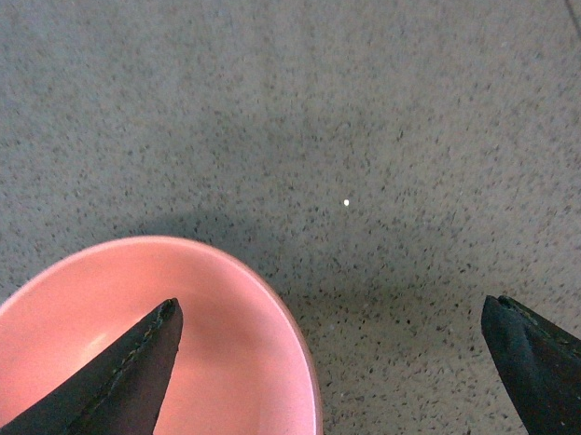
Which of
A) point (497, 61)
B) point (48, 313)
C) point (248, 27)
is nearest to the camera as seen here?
point (48, 313)

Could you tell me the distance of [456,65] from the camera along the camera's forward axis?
24.8cm

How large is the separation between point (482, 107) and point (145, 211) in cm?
21.8

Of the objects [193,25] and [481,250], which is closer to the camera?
[481,250]

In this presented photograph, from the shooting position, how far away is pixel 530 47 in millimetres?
250

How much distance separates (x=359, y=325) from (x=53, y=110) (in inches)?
9.87

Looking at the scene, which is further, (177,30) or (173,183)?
(177,30)

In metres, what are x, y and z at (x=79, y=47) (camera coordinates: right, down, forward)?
(-0.161, -0.130, 0.283)

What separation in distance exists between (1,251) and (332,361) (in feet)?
0.669

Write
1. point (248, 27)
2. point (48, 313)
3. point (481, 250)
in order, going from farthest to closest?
point (248, 27) > point (481, 250) > point (48, 313)

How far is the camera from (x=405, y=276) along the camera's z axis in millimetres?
195

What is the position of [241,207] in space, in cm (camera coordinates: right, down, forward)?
(-2.9, -0.6, 21.9)

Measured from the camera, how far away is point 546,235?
0.649ft

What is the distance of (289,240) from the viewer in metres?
0.208

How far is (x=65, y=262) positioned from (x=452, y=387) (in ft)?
0.592

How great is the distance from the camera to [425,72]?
24.8 cm

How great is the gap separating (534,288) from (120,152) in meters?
0.254

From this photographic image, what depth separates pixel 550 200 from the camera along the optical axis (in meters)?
0.205

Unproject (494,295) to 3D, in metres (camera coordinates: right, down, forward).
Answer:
(0.104, 0.040, 0.188)

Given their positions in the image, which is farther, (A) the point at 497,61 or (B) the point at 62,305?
(A) the point at 497,61

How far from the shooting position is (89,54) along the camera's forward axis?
27.9 centimetres

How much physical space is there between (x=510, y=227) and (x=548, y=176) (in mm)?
42

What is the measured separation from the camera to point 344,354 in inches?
7.17
